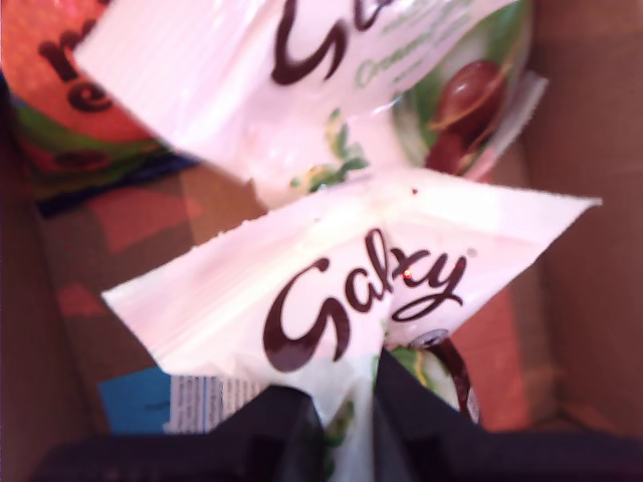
d_depth(pixel <545, 354>, pixel <208, 332>) (inches) ... 6
sensor-to-pixel <417, 465> distance (inches) ... 3
depth of pixel <152, 377> (inches) ... 8
pixel <546, 389> farther than pixel <182, 234> by (inches) ... 2
pixel <285, 268> z-depth (inches) ... 4
